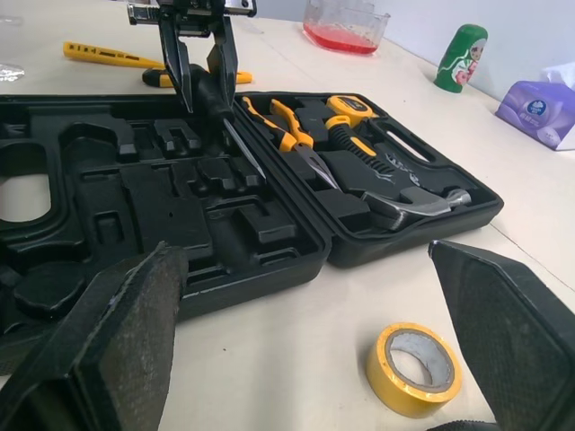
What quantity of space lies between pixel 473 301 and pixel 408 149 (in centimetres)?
33.7

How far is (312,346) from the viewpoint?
7.75 inches

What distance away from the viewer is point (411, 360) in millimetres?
202

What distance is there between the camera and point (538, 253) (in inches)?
12.72

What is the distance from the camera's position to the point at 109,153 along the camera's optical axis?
0.909ft

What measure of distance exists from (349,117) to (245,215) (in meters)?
0.225

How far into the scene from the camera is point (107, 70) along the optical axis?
0.428 meters

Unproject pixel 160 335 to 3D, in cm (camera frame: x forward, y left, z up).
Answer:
(7.6, 2.7, -2.6)

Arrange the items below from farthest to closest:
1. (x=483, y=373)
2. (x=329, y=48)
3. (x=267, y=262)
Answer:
(x=329, y=48) > (x=267, y=262) > (x=483, y=373)

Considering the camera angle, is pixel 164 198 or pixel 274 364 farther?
pixel 164 198

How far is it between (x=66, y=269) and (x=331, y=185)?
0.188m

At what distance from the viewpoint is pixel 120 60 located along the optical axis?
0.440m

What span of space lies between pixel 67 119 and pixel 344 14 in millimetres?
648

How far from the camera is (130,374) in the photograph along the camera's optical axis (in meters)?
0.061

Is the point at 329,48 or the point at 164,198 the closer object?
the point at 164,198

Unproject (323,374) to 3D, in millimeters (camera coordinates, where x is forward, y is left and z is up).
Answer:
(186, -20, -84)

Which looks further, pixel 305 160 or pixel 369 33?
pixel 369 33

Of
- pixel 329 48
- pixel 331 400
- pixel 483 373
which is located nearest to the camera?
pixel 483 373

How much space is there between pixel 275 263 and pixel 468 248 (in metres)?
0.131

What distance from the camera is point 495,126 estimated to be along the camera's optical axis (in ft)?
1.914

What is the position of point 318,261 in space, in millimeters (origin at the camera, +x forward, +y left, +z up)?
(216, -19, -29)

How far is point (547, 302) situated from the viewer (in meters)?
0.063

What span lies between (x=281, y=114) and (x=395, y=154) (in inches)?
4.84
